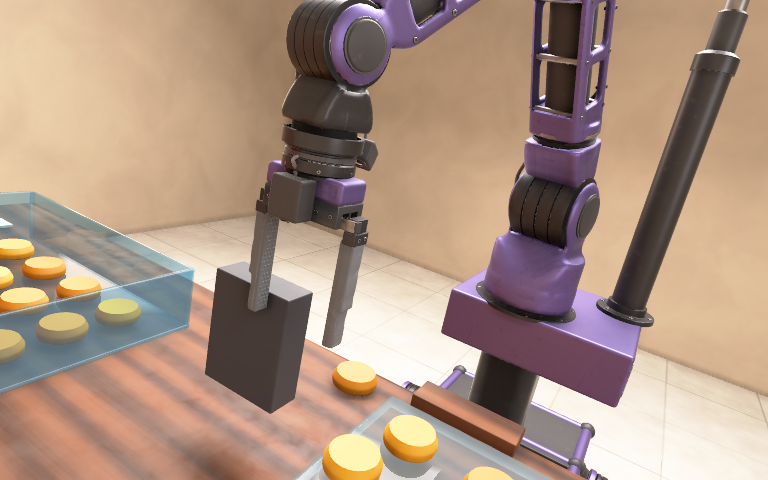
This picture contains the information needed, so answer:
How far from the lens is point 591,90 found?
116.21 inches

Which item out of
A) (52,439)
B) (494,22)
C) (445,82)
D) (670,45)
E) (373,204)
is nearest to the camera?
(52,439)

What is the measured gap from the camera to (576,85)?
0.618 meters

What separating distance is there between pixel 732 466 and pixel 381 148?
2.699 m

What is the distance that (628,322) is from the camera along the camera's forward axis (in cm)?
79.3

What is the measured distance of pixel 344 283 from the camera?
430 millimetres

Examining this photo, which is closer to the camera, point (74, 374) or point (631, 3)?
point (74, 374)

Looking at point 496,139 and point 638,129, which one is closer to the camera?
point 638,129

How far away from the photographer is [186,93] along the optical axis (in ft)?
10.470

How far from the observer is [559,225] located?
70.2 centimetres

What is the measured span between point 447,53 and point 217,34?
149.6 cm

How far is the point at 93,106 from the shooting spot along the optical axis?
107.19 inches

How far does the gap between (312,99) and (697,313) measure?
309.9 centimetres

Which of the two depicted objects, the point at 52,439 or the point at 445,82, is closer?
the point at 52,439

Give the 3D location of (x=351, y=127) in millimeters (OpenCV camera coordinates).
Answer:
(-26, -90, 407)

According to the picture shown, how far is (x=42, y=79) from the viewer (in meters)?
2.473

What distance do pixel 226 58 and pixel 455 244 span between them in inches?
78.27

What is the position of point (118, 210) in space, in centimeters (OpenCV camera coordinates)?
(-159.4, -17.7, 303.9)

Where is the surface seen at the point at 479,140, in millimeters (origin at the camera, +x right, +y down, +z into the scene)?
(628, -654, 3327)

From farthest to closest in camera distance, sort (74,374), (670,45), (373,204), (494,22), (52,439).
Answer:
1. (373,204)
2. (494,22)
3. (670,45)
4. (74,374)
5. (52,439)

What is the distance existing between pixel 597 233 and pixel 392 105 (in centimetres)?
163.0

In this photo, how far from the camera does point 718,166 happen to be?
2700 millimetres

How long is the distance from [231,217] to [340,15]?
3.679 m
